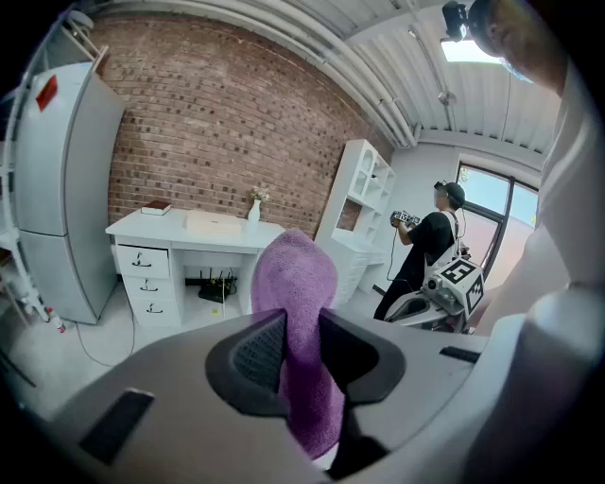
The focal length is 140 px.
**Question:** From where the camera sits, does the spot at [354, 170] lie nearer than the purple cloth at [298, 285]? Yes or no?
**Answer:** no

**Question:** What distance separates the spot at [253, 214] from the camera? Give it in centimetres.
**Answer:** 127.1 centimetres

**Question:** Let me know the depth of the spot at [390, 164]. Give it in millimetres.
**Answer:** 2292 millimetres

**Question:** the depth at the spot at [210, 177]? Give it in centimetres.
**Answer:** 103.9 centimetres

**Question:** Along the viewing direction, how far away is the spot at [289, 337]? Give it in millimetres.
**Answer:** 89 millimetres

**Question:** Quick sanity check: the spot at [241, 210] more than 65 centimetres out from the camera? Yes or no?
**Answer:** yes

